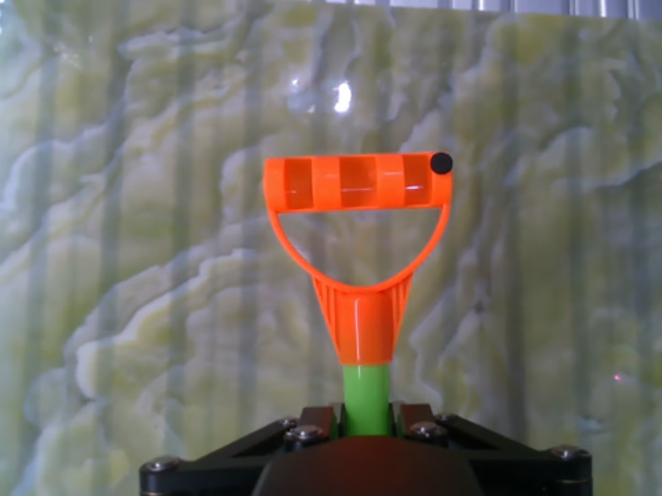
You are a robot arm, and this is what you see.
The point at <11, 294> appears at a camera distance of 0.374 metres.
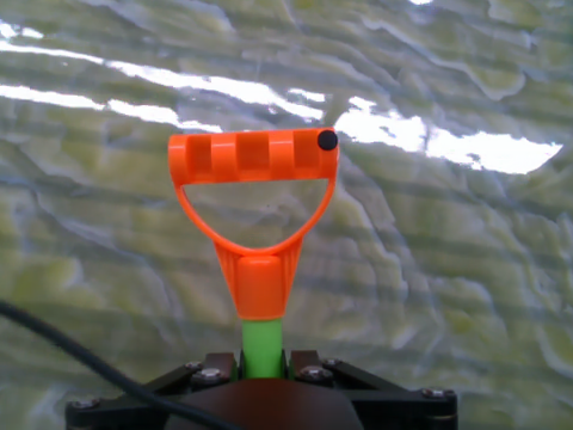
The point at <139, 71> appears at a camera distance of 0.387 metres.
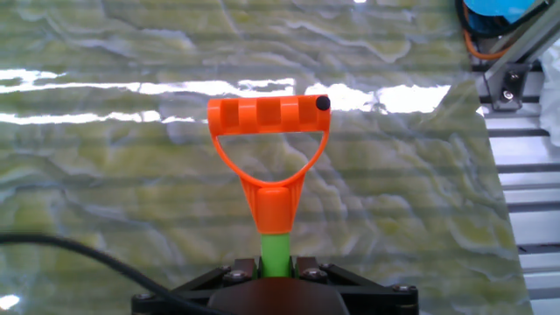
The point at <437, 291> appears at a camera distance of 0.349 metres.
